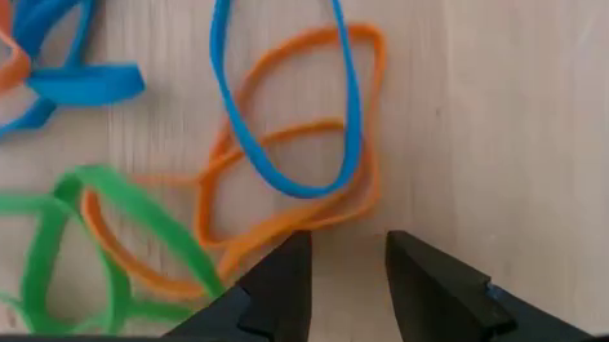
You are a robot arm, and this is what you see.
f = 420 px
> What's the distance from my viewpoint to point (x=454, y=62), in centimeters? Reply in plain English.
The distance from the camera to point (x=454, y=62) is 10.9 cm.
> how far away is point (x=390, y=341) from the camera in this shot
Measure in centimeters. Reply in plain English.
The depth of point (x=390, y=341) is 10.7 cm.
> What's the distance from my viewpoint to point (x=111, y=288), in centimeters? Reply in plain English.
In this image, the depth of point (x=111, y=288) is roughly 11.2 cm.
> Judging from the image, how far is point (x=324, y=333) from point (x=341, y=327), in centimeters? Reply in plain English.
The 3D distance between point (x=324, y=333) and point (x=341, y=327) comes to 0.5 cm.
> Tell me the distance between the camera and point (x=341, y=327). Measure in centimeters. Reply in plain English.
In camera coordinates, point (x=341, y=327) has a depth of 10.9 cm.
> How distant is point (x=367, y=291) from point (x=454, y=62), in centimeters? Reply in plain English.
The segment joining point (x=454, y=62) and point (x=367, y=291) has a length of 6.4 cm.
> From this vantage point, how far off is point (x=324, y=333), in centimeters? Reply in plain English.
Judging by eye, point (x=324, y=333) is 10.9 cm from the camera.
